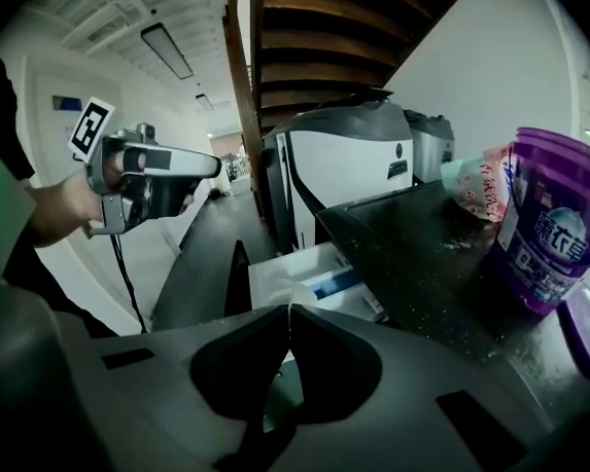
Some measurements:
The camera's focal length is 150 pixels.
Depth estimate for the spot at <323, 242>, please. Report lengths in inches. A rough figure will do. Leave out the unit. 12
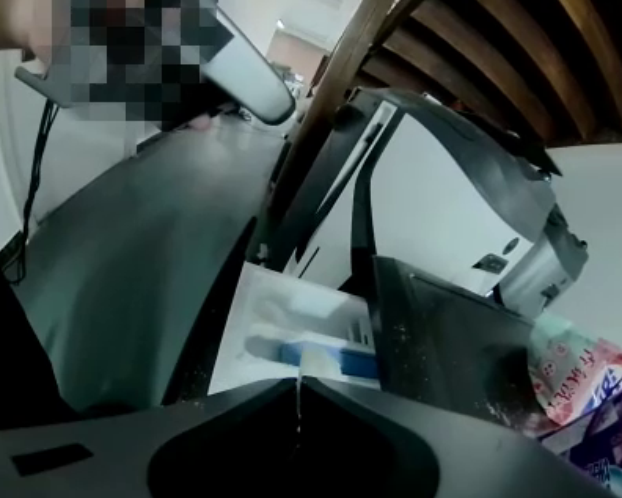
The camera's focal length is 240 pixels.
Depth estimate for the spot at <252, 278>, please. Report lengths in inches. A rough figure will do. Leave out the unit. 9
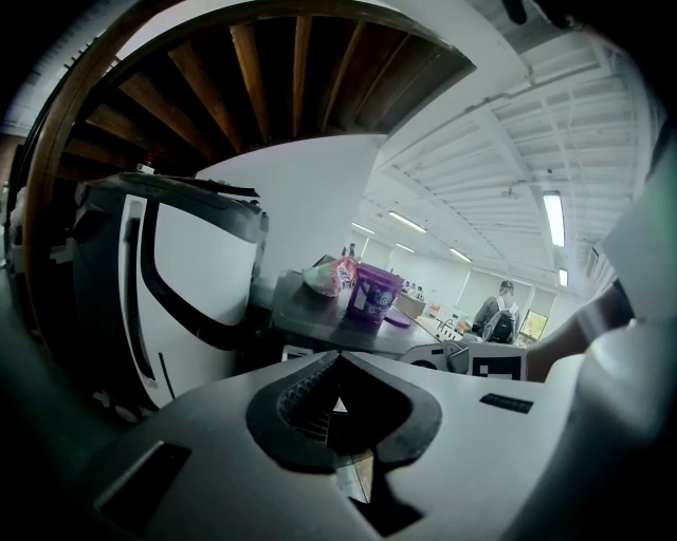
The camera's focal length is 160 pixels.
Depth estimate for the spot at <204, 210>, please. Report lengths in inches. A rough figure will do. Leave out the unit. 13
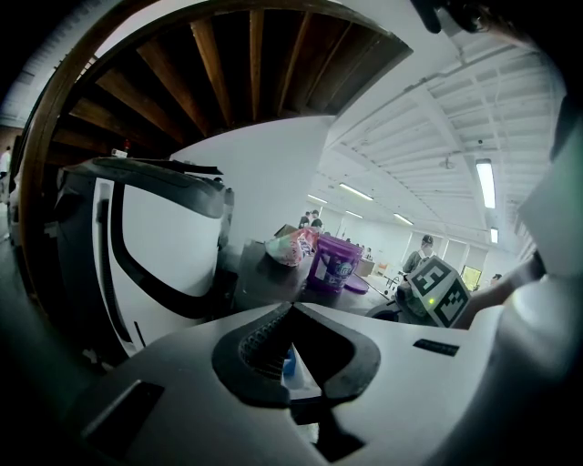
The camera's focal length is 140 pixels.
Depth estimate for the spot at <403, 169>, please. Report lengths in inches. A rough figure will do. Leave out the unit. 83
